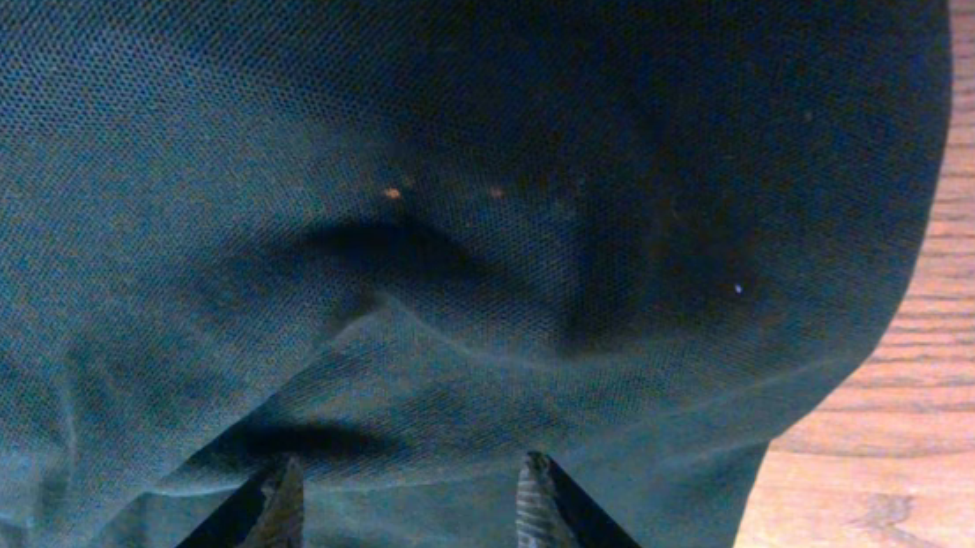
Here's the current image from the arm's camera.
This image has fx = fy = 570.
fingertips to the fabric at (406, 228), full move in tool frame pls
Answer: Left 0.001 meters, up 0.033 meters and forward 0.040 meters.
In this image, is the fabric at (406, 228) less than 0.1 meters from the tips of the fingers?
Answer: Yes.
